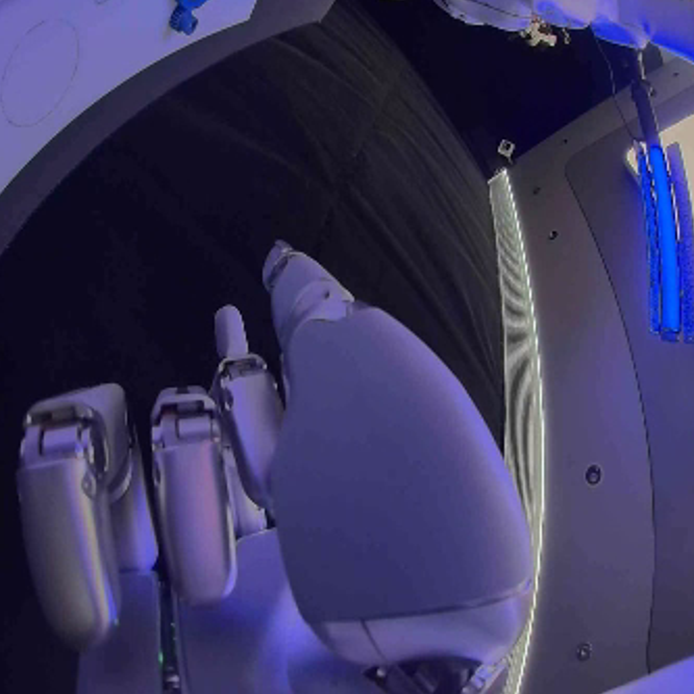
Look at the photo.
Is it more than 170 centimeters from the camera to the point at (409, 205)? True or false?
False.
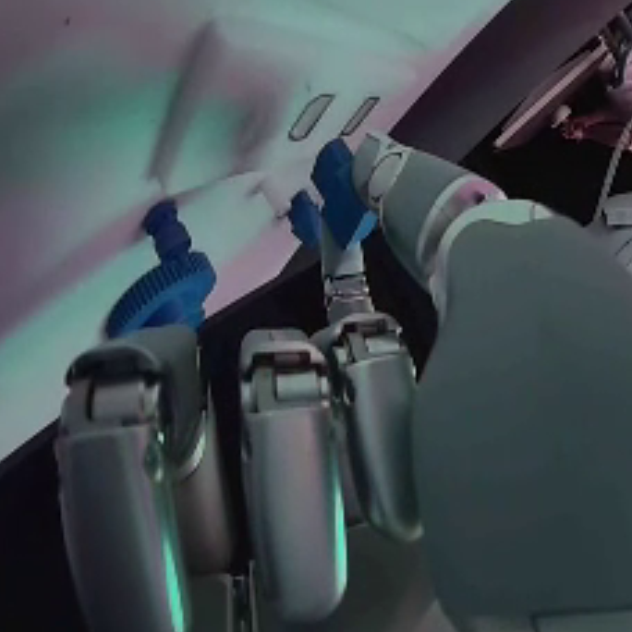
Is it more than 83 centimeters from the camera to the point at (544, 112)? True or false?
True.
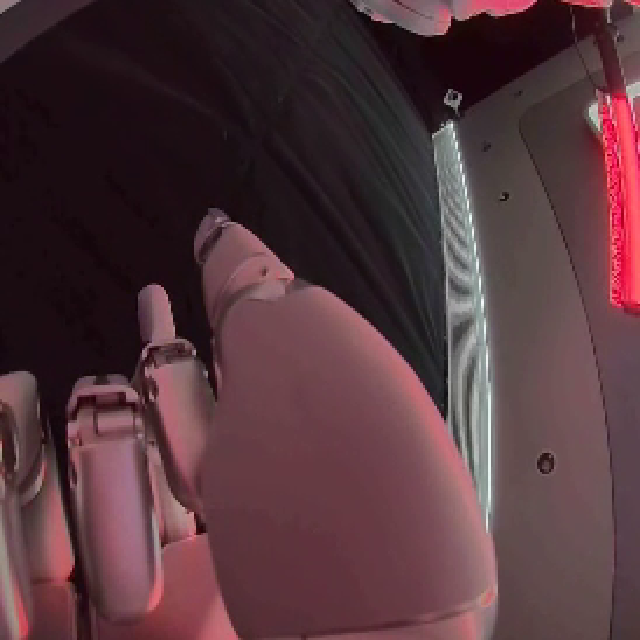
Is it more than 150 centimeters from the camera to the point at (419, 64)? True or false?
True.
